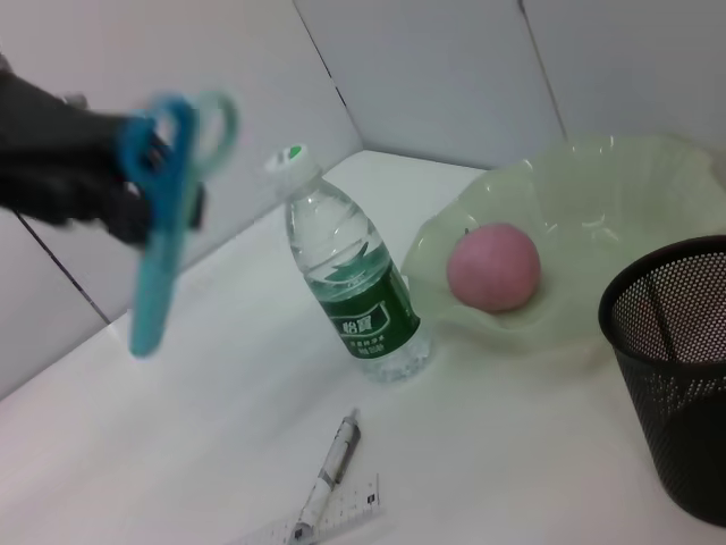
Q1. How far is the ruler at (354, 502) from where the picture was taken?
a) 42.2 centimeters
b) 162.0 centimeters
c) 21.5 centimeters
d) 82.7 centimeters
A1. a)

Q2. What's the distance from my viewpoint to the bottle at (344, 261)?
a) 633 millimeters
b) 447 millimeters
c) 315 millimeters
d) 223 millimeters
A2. b)

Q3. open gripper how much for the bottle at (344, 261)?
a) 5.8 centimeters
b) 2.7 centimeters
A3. a)

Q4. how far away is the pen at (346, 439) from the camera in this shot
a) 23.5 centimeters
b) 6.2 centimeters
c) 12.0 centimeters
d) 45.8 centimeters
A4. d)

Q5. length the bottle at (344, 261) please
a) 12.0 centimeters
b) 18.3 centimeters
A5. b)

